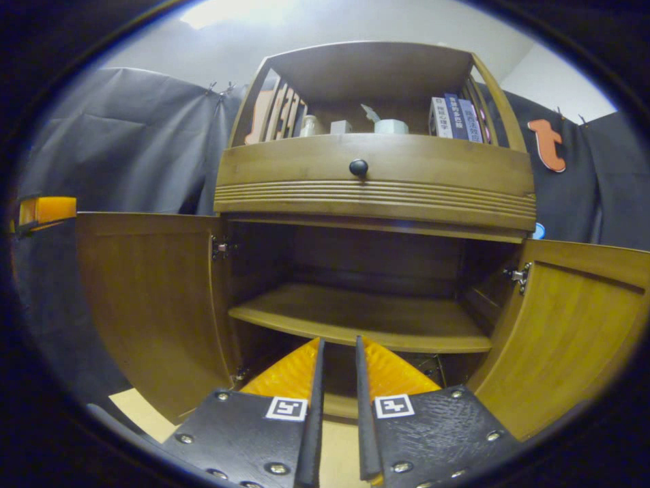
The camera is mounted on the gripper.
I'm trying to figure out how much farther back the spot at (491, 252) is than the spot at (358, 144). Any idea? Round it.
By about 8cm.

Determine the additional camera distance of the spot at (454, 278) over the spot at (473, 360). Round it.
Approximately 21cm.

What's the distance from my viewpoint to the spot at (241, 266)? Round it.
40cm or so.

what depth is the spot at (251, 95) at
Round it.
The camera is 36cm from the spot at (251, 95).

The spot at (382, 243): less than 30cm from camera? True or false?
false

